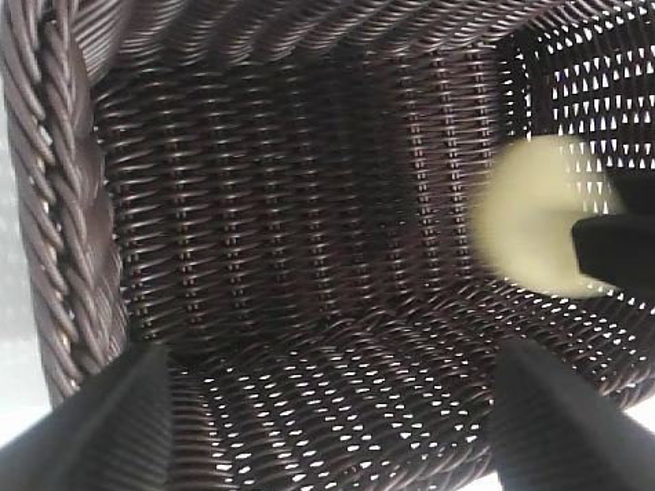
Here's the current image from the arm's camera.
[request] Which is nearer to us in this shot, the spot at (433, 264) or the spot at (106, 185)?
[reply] spot at (106, 185)
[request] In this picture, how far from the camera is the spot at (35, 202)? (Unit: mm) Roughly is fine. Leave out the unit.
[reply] 167
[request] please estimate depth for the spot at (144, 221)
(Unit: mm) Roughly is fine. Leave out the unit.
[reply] 267
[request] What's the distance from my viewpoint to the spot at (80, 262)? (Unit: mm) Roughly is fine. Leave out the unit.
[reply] 173
